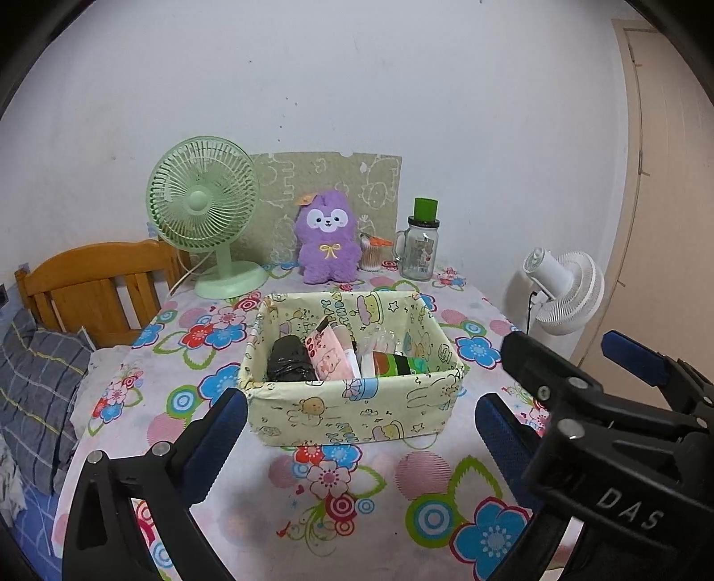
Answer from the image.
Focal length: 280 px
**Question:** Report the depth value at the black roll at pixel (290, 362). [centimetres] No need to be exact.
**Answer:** Somewhere near 27 centimetres.

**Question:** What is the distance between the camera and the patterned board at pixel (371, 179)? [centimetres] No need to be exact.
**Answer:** The patterned board at pixel (371, 179) sits about 63 centimetres away.

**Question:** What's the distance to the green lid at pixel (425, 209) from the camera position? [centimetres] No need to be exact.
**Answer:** The green lid at pixel (425, 209) sits about 55 centimetres away.

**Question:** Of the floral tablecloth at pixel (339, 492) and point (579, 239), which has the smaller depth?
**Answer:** It's the floral tablecloth at pixel (339, 492).

